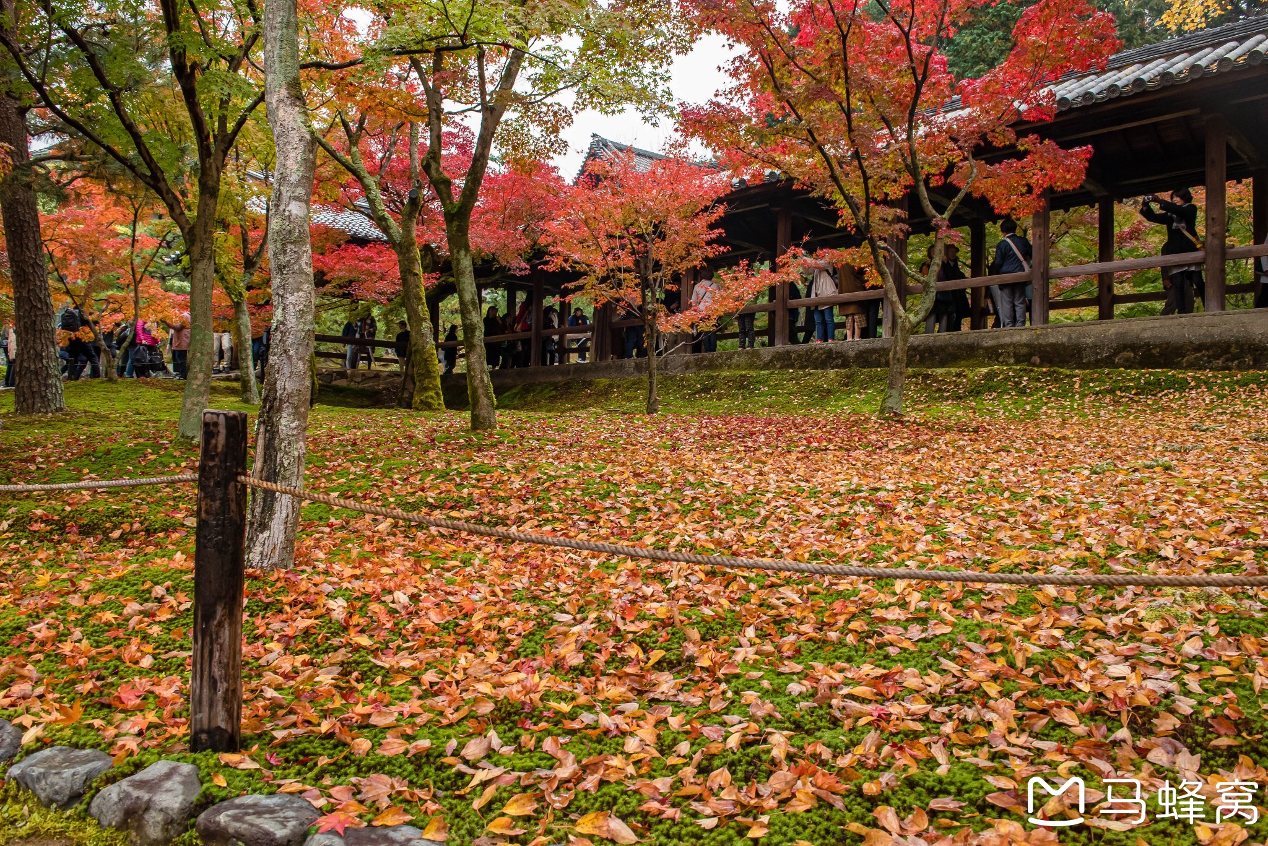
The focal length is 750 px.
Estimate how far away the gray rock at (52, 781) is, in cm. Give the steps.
Opposite edges: (9, 768), (109, 768)
Real size ≈ 36.1 cm
Size in pixels = 109 - 9 = 100 px
Depth = focal length × real size / size in pixels = 750 × 36.1 / 100 = 270.8 cm
